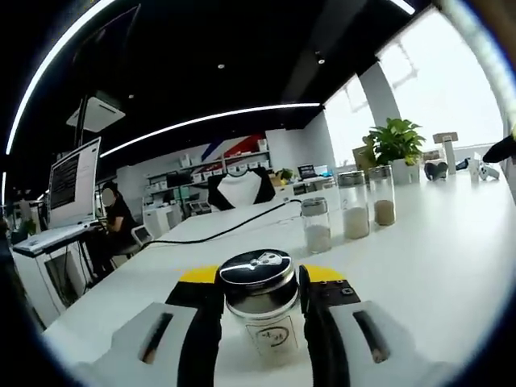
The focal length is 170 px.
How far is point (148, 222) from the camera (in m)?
2.627
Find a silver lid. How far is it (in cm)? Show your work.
Position in the image: (316, 205)
Edges: (301, 209), (326, 204)
Size in the image = sqrt((326 - 301)^2 + (209 - 204)^2) = 25 px
Actual size ≈ 4.1 cm
Depth = focal length * actual size / size in the image = 170 * 4.1 / 25 = 27.9 cm
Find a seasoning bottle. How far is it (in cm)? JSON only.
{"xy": [351, 181], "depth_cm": 26.5}
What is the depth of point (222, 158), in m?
4.984
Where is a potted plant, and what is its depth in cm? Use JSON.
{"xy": [397, 143], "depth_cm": 62.5}
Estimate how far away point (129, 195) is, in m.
4.165
